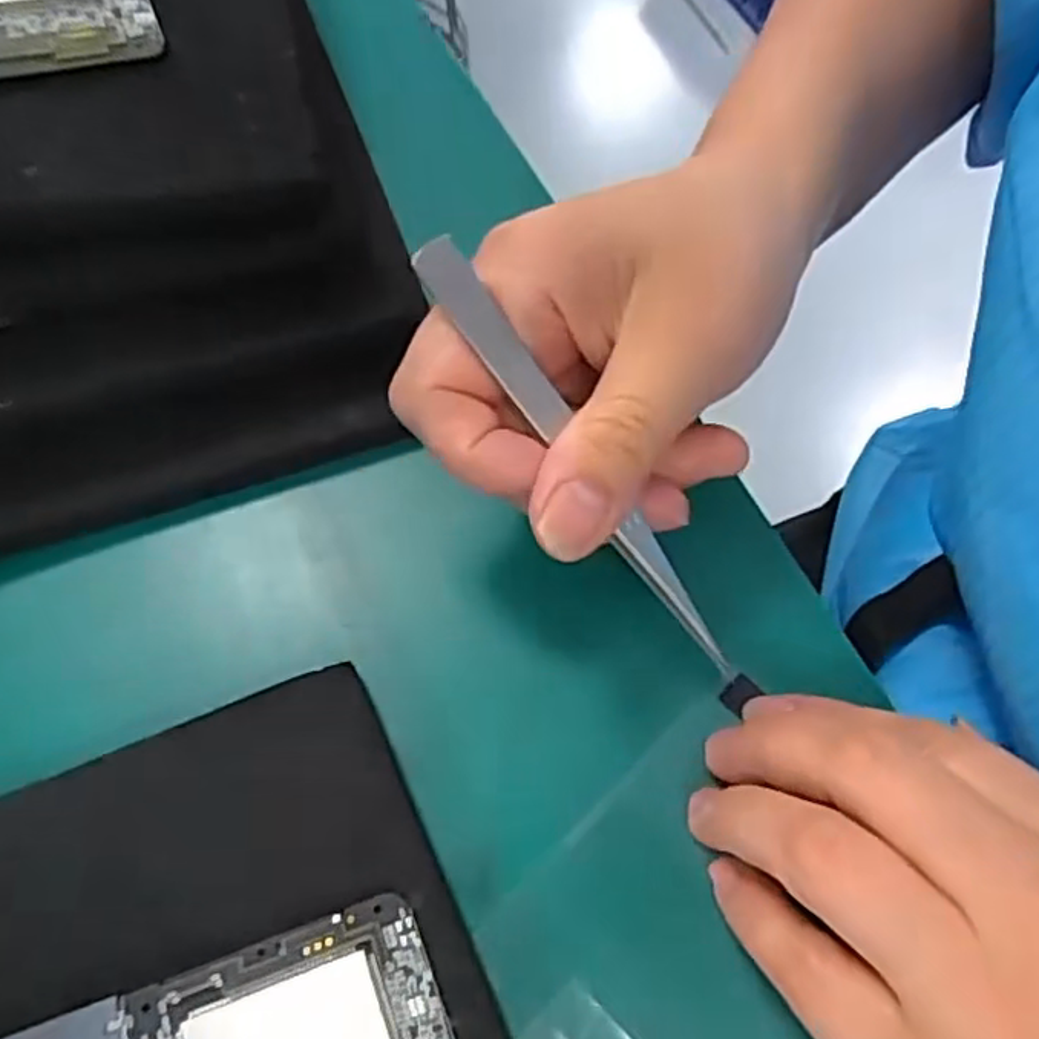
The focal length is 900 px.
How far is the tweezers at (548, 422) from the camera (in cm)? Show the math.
Edge pixels: (424, 245), (740, 710)
True size parallel to the image plane ≈ 13.1 cm
Size in pixels = √((740 - 424)² + (710 - 245)²) = 562 px
Depth = focal length × true size / size in pixels = 900 × 13.1 / 562 = 21.0 cm
